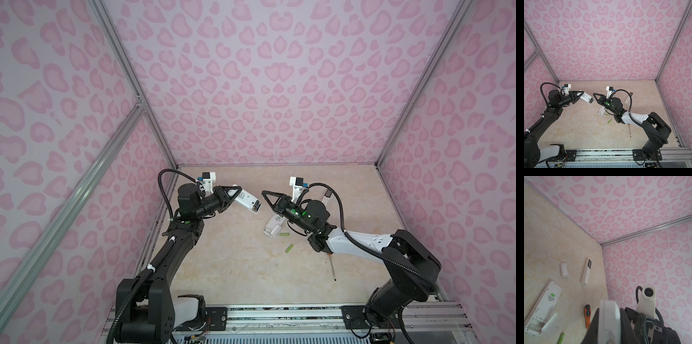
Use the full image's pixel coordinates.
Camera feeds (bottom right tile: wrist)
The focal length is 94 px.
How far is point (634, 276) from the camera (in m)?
0.854
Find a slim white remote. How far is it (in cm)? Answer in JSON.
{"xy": [586, 272], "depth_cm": 52.3}
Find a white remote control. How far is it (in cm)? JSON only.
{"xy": [609, 321], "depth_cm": 6.6}
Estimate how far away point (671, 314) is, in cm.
72.6
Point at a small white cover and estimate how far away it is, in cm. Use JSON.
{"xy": [564, 270], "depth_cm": 39.9}
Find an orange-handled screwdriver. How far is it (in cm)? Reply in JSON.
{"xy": [587, 314], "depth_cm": 45.8}
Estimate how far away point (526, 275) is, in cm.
26.5
